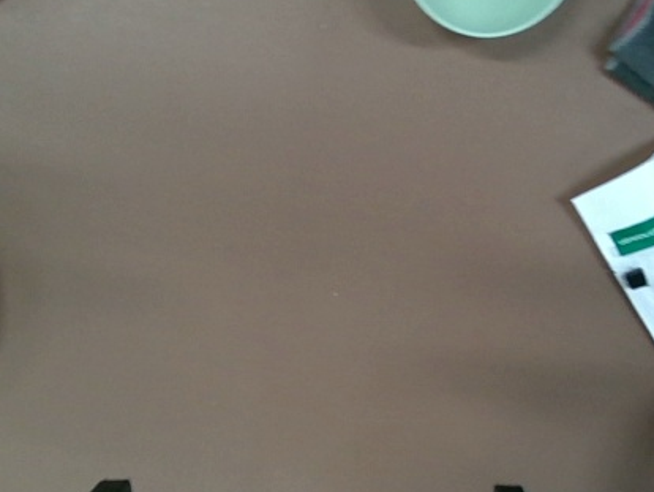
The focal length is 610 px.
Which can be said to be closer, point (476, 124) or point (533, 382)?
point (476, 124)

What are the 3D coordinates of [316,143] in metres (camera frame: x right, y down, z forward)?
(-0.008, -0.082, 0.497)

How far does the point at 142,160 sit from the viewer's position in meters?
0.514

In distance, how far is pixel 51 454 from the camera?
58.8 centimetres

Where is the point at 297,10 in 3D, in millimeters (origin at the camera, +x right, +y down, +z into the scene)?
(-22, -179, 476)

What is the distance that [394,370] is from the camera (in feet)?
1.757

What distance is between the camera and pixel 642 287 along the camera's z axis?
0.492m

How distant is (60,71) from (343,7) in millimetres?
231

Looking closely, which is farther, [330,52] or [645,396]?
[645,396]

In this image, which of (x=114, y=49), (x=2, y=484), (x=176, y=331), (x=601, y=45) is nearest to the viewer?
(x=601, y=45)

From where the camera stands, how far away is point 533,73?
1.540 ft

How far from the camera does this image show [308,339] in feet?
1.760

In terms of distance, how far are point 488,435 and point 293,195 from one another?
278mm

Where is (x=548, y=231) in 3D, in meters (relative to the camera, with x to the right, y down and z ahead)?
(0.183, -0.012, 0.495)

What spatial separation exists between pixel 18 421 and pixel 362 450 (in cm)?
32.7

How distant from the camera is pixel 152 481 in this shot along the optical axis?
0.584m

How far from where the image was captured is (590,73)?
465mm

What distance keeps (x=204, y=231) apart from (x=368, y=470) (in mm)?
266

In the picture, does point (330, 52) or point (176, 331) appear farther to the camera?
point (176, 331)

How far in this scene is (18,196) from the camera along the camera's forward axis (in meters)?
0.533

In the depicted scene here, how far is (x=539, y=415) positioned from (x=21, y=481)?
500mm

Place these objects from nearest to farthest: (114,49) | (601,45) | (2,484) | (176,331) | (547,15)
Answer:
(547,15) → (601,45) → (114,49) → (176,331) → (2,484)

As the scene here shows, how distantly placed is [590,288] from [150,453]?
427 millimetres
